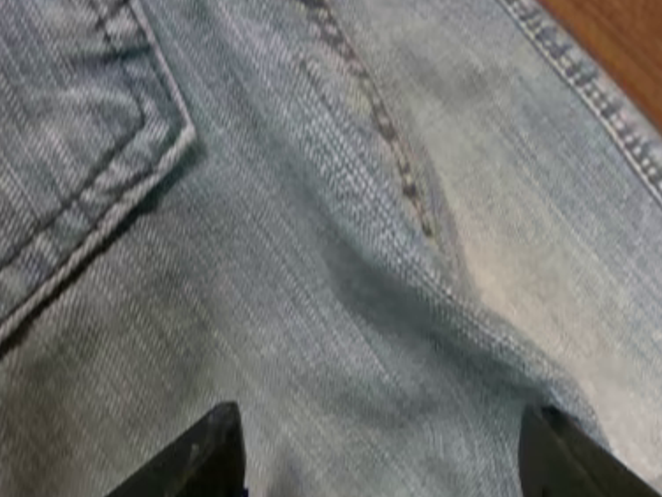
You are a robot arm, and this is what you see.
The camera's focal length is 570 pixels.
> Estimate the camera's range to the spot at (372, 436).
[1] 260 mm [2] 365 mm [3] 185 mm [4] 131 mm
4
> Distance of the spot at (205, 393) from the lens?
[1] 15 mm [2] 65 mm [3] 31 mm [4] 136 mm
4
> Which object lies further away from the lens, the spot at (548, 155) or the spot at (439, 473)?
[1] the spot at (439, 473) [2] the spot at (548, 155)
2
> Hey, which is nearer the camera, the spot at (243, 311) or the spot at (624, 87)?
[1] the spot at (624, 87) [2] the spot at (243, 311)
2
